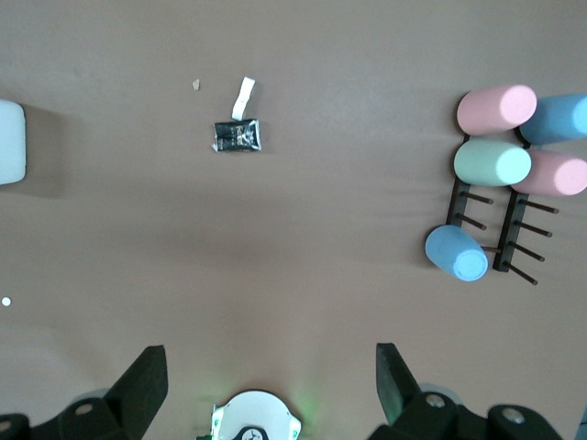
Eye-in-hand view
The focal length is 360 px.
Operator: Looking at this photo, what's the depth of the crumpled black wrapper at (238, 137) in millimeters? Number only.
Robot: 614
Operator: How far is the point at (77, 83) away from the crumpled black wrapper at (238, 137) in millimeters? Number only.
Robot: 302
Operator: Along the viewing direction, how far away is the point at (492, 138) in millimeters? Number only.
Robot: 616
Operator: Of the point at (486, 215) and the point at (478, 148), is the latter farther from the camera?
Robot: Nope
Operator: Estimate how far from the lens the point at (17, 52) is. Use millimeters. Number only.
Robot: 610
